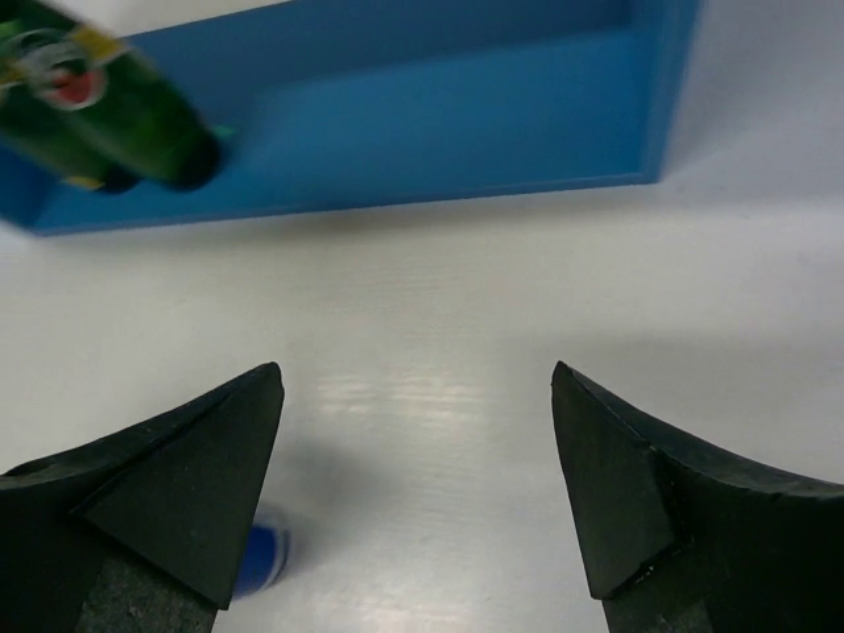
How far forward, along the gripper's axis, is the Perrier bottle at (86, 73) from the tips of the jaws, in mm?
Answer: About 218 mm, forward only.
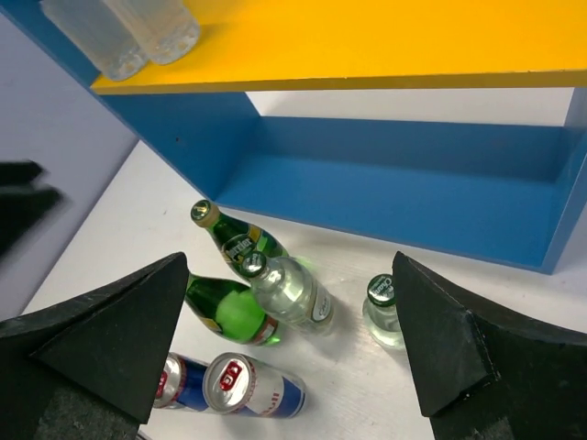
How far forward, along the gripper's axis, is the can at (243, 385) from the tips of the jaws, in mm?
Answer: About 9 mm, forward only.
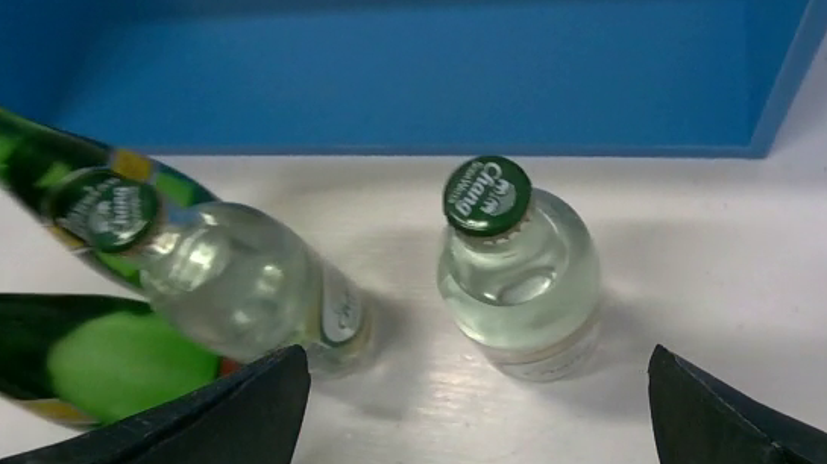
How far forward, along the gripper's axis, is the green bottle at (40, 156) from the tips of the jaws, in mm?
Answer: About 111 mm, forward only.
